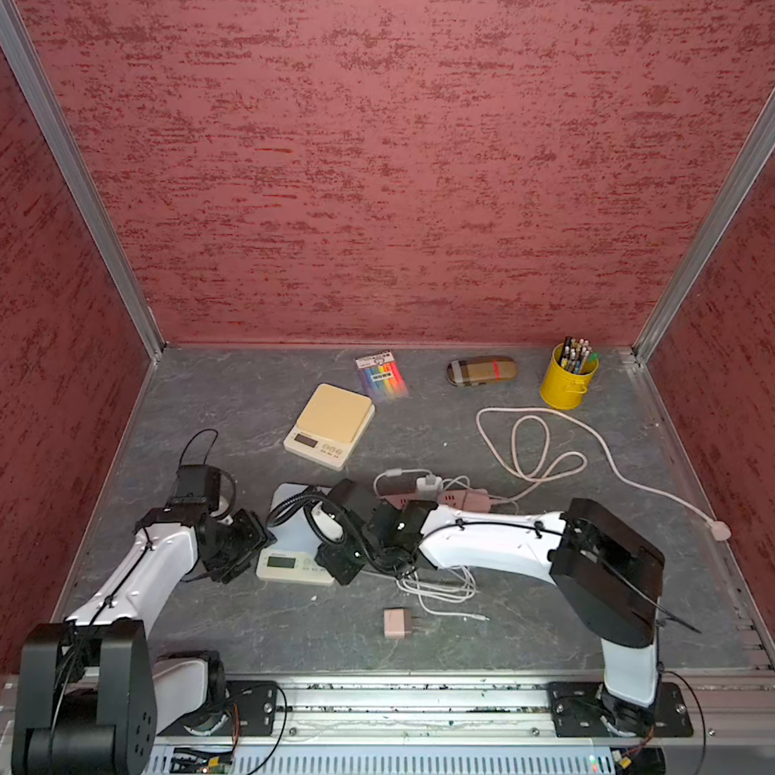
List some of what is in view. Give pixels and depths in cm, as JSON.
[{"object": "aluminium front rail", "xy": [319, 711], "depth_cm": 76.7}, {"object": "yellow pen cup", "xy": [570, 368], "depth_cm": 102.3}, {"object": "brown pencil case", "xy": [472, 370], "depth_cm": 116.1}, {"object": "colourful highlighter pack", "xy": [381, 379], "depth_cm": 115.6}]
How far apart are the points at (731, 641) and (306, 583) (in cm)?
70.1
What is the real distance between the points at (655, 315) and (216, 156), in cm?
99.7
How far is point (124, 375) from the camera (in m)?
1.129
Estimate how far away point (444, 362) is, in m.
1.196
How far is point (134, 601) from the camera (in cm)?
47.5
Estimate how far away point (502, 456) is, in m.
1.037
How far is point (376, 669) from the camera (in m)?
0.791
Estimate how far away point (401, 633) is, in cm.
80.9
